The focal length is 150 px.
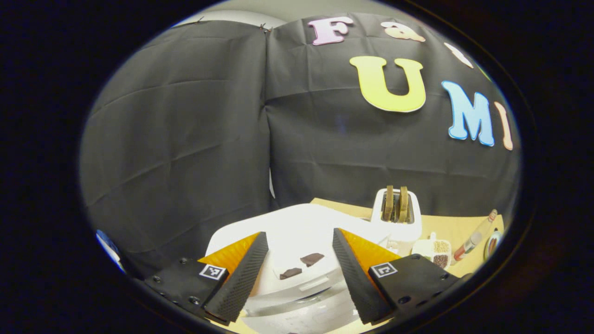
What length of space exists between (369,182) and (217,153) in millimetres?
522

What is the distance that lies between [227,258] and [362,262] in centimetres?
10.1

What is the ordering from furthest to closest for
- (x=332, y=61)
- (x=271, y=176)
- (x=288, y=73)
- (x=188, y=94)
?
1. (x=271, y=176)
2. (x=288, y=73)
3. (x=332, y=61)
4. (x=188, y=94)

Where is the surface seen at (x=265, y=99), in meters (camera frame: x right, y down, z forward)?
(-0.139, -0.337, 0.573)

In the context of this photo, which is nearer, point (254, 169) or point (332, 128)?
point (332, 128)

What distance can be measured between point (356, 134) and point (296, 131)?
0.745ft

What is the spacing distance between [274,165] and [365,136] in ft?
1.354

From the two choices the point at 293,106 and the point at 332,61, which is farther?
the point at 293,106

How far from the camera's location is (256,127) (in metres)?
0.553

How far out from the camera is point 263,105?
0.556m

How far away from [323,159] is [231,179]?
1.134ft

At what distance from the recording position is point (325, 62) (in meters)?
0.400

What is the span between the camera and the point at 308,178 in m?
0.582

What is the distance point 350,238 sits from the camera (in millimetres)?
122

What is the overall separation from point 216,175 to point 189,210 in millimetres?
173

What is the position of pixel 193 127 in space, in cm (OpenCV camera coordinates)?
(-32.2, -14.4, 36.2)

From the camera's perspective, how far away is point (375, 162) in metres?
0.426

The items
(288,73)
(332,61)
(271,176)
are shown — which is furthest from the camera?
(271,176)

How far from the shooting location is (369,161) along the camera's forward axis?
435 mm

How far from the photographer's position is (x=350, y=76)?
14.82 inches

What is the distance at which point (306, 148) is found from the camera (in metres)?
0.550

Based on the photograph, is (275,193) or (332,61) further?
(275,193)

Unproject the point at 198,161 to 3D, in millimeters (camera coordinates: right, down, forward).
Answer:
(-312, -25, 396)
